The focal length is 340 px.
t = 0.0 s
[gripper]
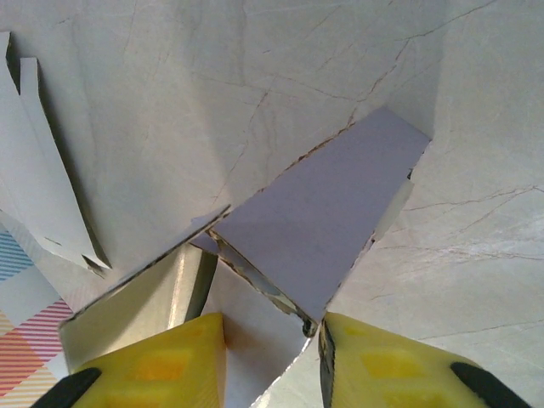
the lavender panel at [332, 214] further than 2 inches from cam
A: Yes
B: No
A

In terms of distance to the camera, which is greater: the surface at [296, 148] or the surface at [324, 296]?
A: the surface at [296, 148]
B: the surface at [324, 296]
A

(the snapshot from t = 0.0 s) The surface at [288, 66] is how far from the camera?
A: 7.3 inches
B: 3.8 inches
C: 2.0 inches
A

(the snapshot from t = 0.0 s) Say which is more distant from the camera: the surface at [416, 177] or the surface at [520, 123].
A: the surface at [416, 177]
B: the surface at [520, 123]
A

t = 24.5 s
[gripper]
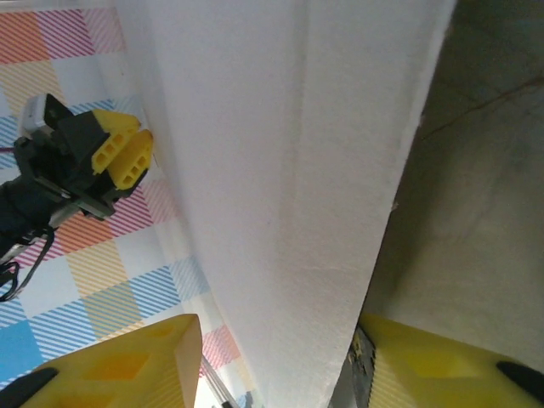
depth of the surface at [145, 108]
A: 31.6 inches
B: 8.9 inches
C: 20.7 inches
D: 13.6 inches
D

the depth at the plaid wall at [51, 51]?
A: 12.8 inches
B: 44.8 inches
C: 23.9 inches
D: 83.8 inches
C

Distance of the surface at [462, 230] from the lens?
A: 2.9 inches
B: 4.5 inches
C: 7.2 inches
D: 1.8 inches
A

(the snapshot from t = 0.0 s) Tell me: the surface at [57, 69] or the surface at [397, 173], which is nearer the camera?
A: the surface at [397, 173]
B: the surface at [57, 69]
A

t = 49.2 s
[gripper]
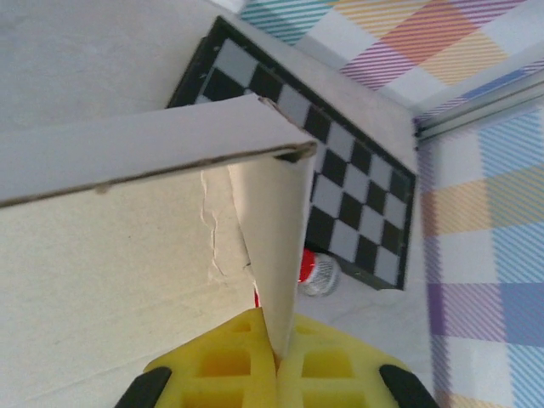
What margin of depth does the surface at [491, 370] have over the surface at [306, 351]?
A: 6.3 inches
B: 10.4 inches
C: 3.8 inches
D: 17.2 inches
D

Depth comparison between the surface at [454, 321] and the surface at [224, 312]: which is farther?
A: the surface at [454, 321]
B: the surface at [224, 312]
A

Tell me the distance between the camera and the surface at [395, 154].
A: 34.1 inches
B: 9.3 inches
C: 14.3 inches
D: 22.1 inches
D

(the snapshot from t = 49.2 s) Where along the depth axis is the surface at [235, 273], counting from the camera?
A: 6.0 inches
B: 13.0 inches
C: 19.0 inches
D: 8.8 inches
B

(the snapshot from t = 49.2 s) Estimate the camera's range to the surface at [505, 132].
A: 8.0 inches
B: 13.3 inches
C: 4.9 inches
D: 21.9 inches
D

